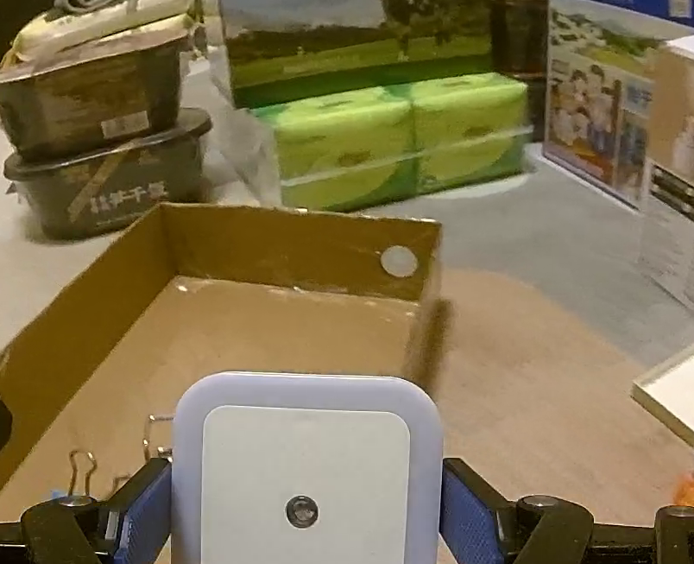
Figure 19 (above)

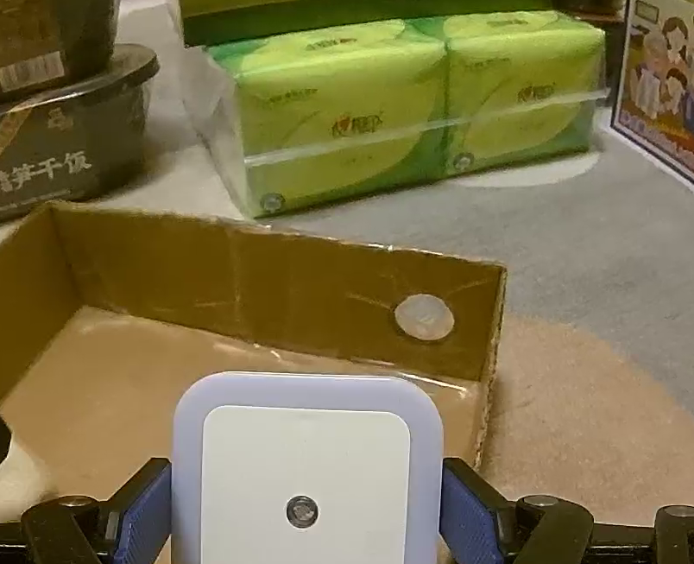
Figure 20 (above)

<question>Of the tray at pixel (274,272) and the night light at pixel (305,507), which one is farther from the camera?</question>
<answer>Of the night light at pixel (305,507) and the tray at pixel (274,272), the camera is farther from the tray.</answer>
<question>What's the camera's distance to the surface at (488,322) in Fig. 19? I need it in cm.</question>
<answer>The surface at (488,322) in Fig. 19 appears at a camera distance of 43 cm.</answer>
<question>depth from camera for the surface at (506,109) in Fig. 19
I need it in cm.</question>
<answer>The distance from the camera to the surface at (506,109) in Fig. 19 is 59 cm.</answer>
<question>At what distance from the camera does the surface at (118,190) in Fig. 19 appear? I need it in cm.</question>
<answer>The depth of the surface at (118,190) in Fig. 19 is 56 cm.</answer>
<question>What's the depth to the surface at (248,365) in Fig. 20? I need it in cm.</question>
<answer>The distance from the camera to the surface at (248,365) in Fig. 20 is 28 cm.</answer>
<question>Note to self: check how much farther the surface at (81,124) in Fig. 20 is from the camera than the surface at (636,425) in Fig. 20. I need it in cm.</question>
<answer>Relative to the surface at (636,425) in Fig. 20, the surface at (81,124) in Fig. 20 is further back by 13 cm.</answer>
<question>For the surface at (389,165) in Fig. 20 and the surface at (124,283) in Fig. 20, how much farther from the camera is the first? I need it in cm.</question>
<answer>How much farther the surface at (389,165) in Fig. 20 is than the surface at (124,283) in Fig. 20 from the camera: 10 cm.</answer>
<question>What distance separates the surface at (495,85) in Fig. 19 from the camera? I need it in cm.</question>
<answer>The surface at (495,85) in Fig. 19 is at a depth of 59 cm.</answer>
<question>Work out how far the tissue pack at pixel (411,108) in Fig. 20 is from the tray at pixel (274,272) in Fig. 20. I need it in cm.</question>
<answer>The tray at pixel (274,272) in Fig. 20 lies at a distance from the tissue pack at pixel (411,108) in Fig. 20 of about 16 cm.</answer>
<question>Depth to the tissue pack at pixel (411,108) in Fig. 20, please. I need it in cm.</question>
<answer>The tissue pack at pixel (411,108) in Fig. 20 appears at a camera distance of 37 cm.</answer>
